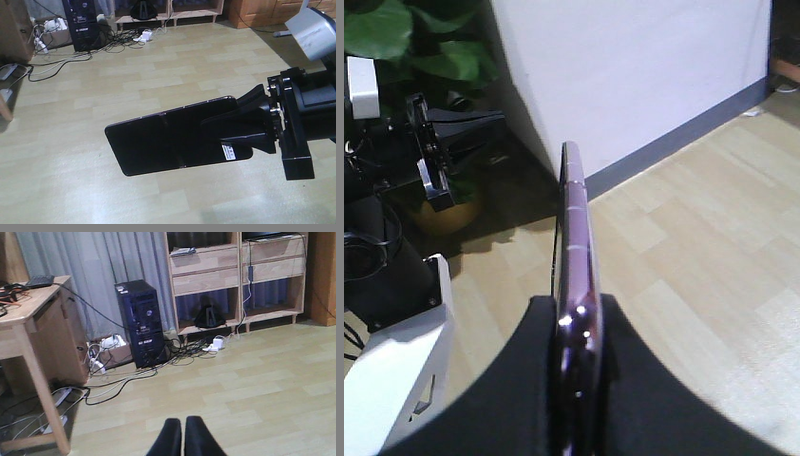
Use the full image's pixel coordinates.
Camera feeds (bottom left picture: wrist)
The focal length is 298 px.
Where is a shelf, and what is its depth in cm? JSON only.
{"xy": [205, 282], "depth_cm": 244.1}
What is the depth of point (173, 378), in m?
2.118
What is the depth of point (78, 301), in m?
2.619
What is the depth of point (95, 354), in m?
2.385
